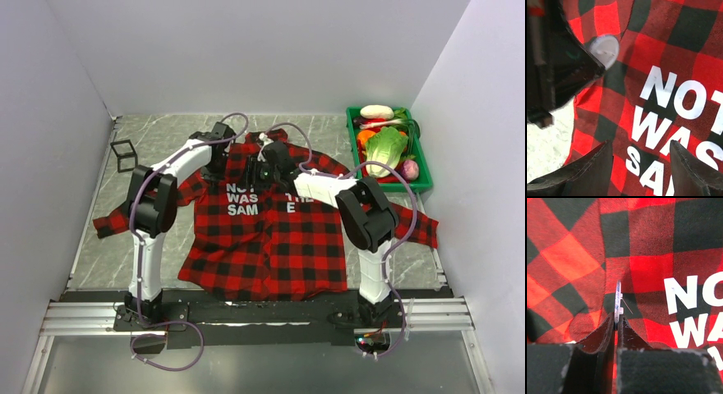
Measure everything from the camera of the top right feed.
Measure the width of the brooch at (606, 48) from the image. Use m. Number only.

0.029

